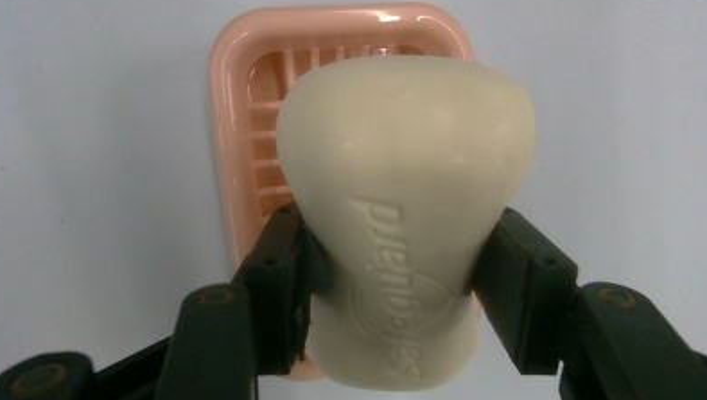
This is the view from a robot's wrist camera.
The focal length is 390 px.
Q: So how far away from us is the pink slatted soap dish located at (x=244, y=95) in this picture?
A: Depth: 12.3 centimeters.
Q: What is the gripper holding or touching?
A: The gripper is holding a cream-colored bar of Safeguard soap.
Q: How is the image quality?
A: Slightly soft and grainy
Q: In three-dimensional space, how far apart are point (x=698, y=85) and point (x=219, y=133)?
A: Straight line: 21.2 centimeters.
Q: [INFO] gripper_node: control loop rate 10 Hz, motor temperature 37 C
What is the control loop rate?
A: The control loop rate is 10 Hz.
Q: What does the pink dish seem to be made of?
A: Shiny plastic
